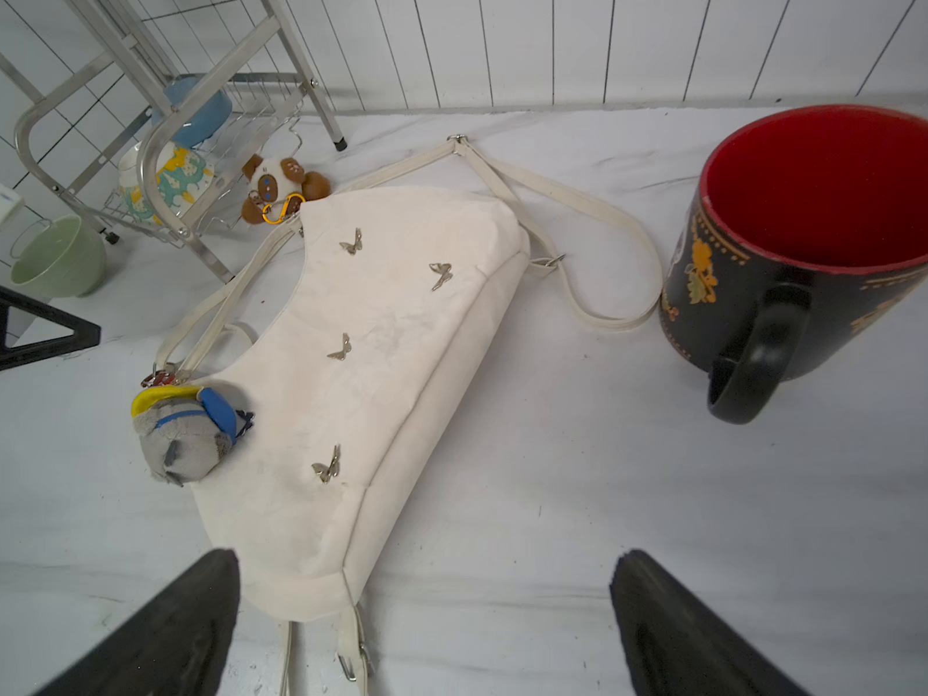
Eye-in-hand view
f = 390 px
For the fingers to point straight at the black mug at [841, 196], how much horizontal and vertical travel is needed? To line the gripper up with the black mug, it should move 8.9 inches right and 2.4 inches up.
How much further along its pointing direction must the tool tip go to reach the level of the cream-white bag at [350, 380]? Depth-wise, along the approach, the cream-white bag lies in front of the fingers by 8.4 inches.
How far forward must the end effector still travel before its fingertips come level with the black mug? The along-axis distance from the fingertips to the black mug works out to 6.5 inches.
In the left-right direction, how far is the cream-white bag from the fingers? Measured left/right from the fingertips, the cream-white bag sits 2.6 inches left.
